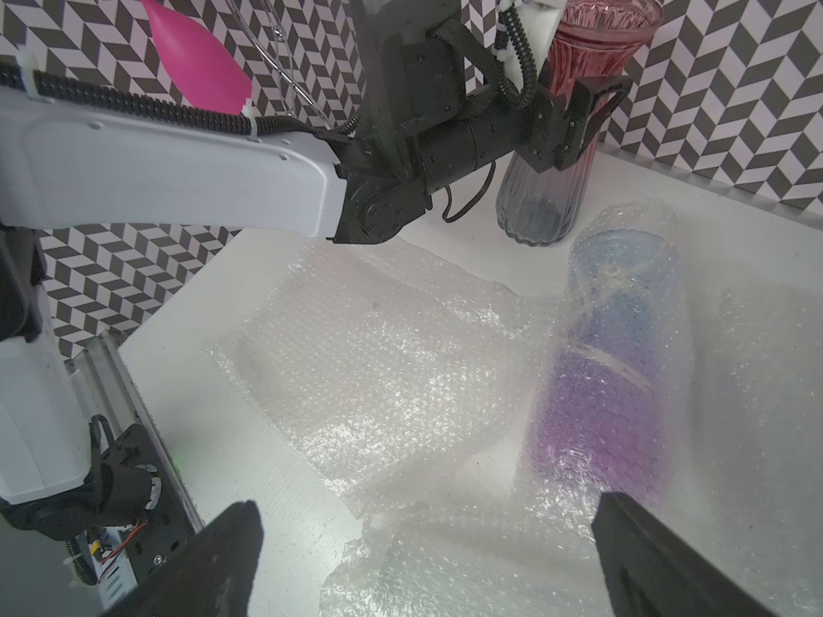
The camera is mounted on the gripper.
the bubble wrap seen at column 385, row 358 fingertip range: 0.332 metres
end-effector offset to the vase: right by 0.181 metres, then up by 0.164 metres, then forward by 0.314 metres
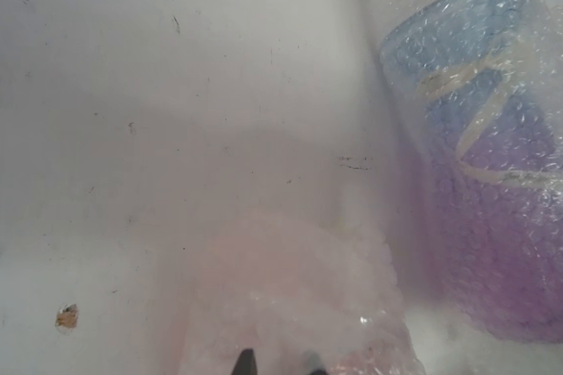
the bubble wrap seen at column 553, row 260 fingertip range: 0.216 metres
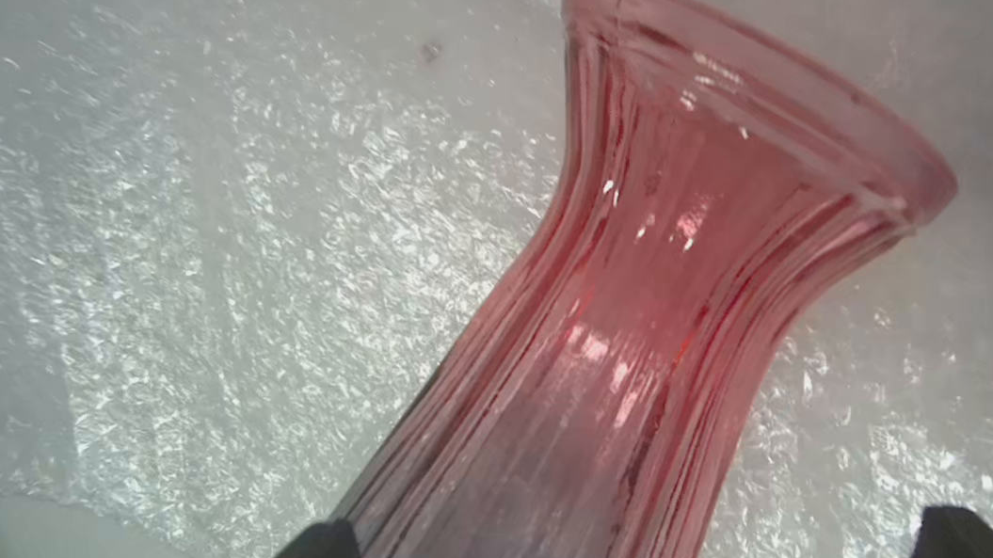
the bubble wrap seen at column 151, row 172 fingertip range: 0.242 metres
